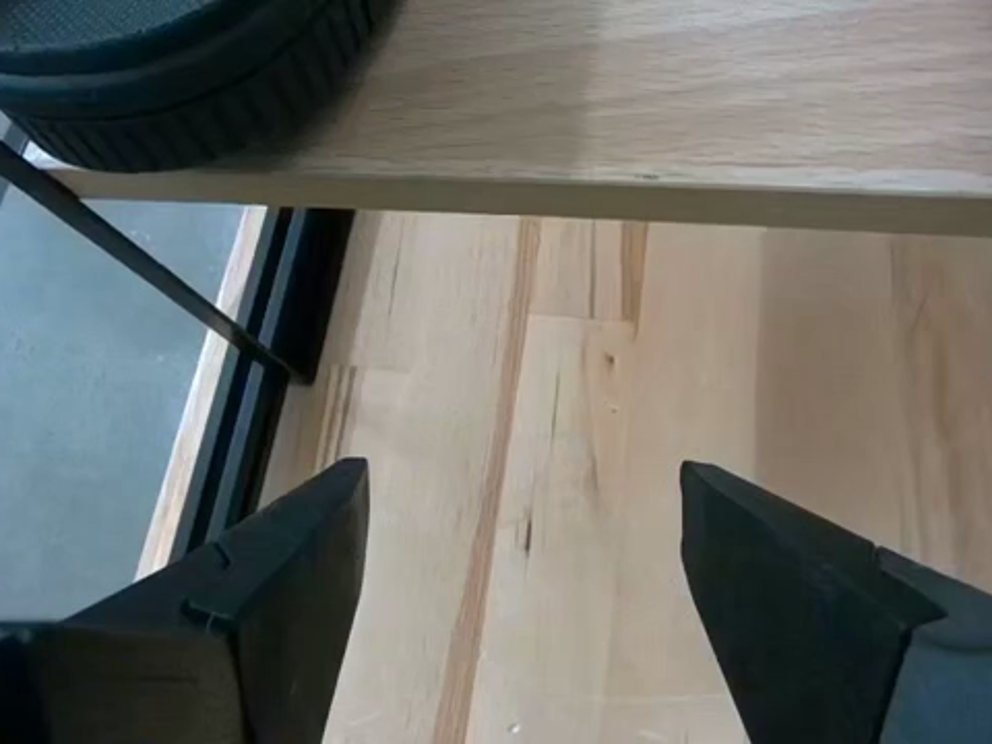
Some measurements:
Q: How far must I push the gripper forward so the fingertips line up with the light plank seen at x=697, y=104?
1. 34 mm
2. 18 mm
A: 1
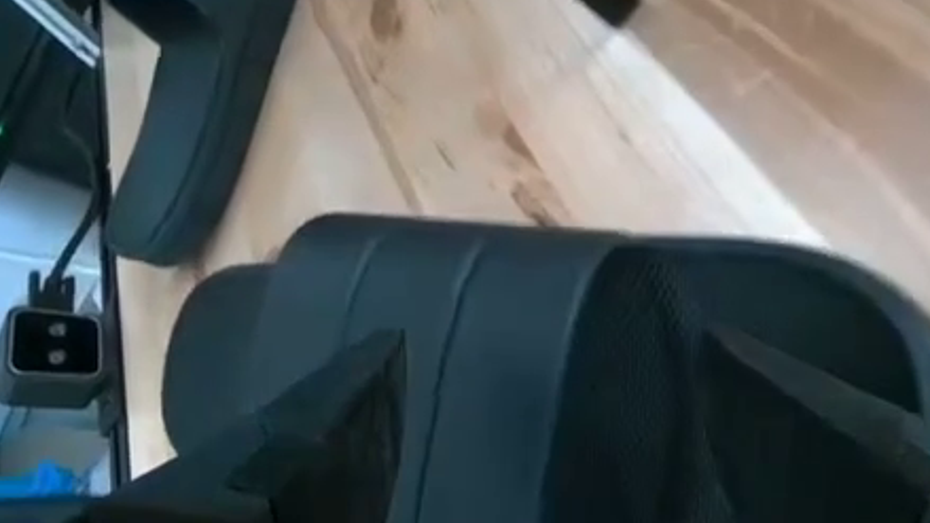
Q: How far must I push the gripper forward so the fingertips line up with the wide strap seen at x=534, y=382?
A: 10 mm
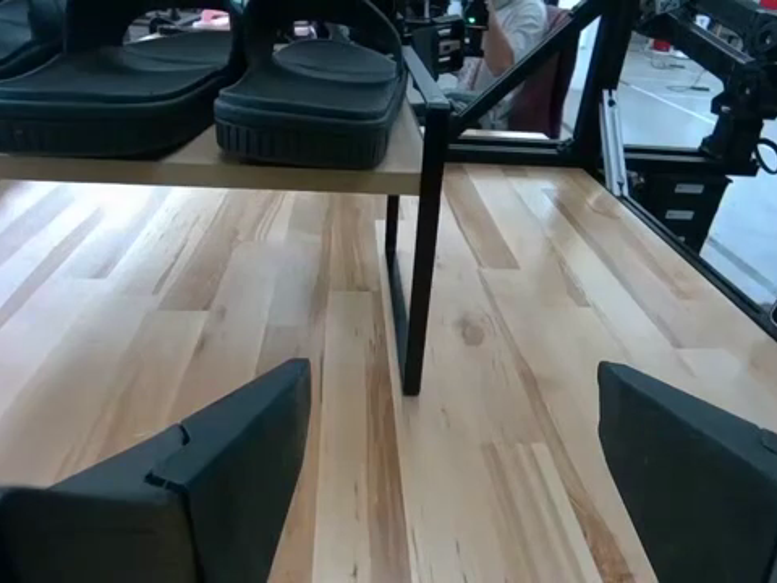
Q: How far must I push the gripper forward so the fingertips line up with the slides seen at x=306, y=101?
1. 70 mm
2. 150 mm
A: 2
